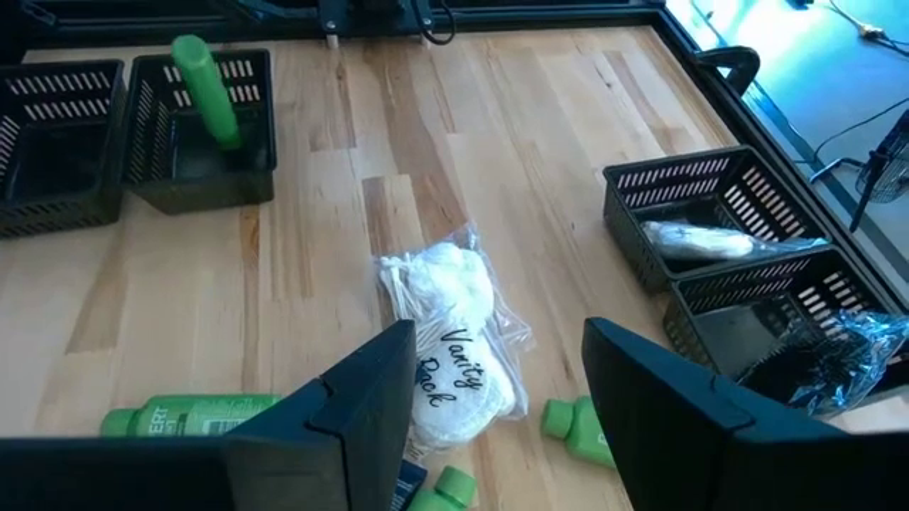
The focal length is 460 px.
- breadth of the green tube at pixel (191,54): 2.7 centimeters
- the green tube at pixel (191,54) length: 9.7 centimeters
